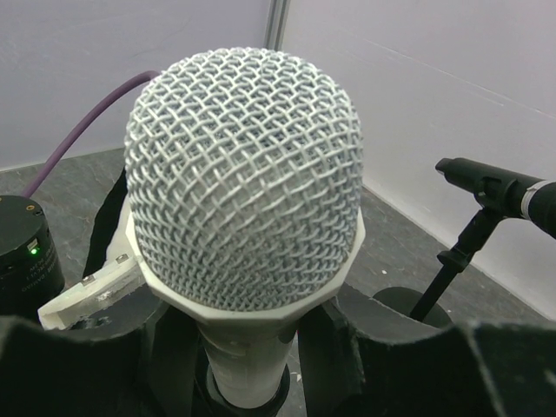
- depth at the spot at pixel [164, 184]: 0.066 metres
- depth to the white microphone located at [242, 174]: 0.064 metres
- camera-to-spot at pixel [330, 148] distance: 0.070 metres
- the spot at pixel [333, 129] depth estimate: 0.070 metres
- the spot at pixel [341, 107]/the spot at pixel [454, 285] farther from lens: The spot at pixel [454, 285]
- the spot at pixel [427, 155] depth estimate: 0.666 metres
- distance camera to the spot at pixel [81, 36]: 0.604 metres
